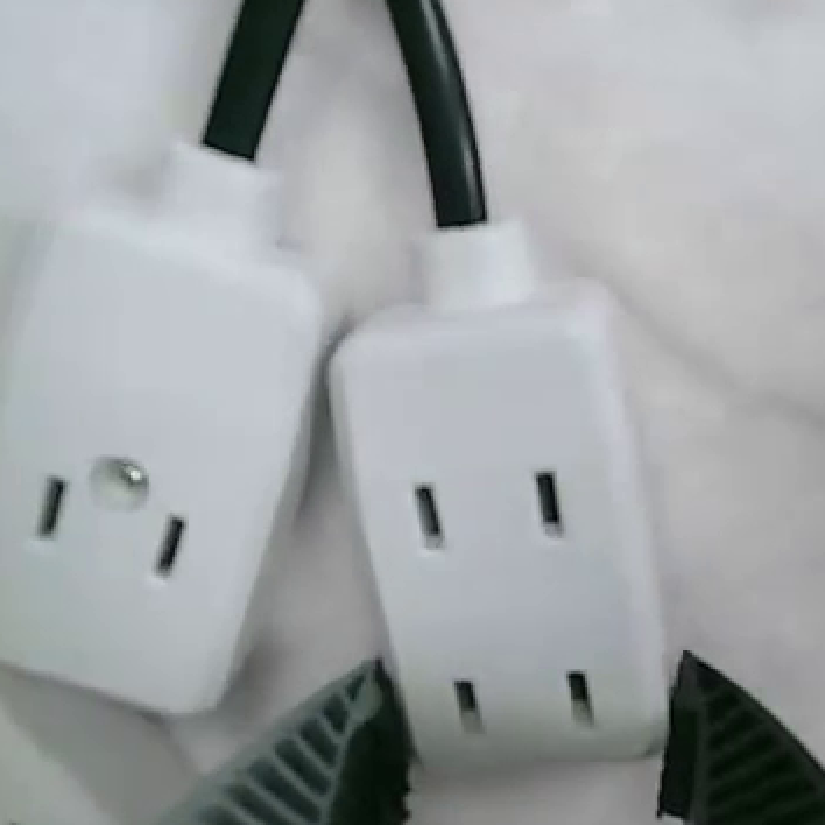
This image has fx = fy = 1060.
Give your best guess for how wide the white outlet socket near (497, 527) is. Use centimeters. Number only. 2.9
what length is the white outlet socket near (497, 527)
Use centimeters. Number only. 5.8
From where this photo was taken, how far away is the black lead near (425, 108)? Use centimeters. Number only. 9.9
How far does the white outlet socket near (497, 527) lie from the point of view of this shot? Use centimeters. Number only. 10.8
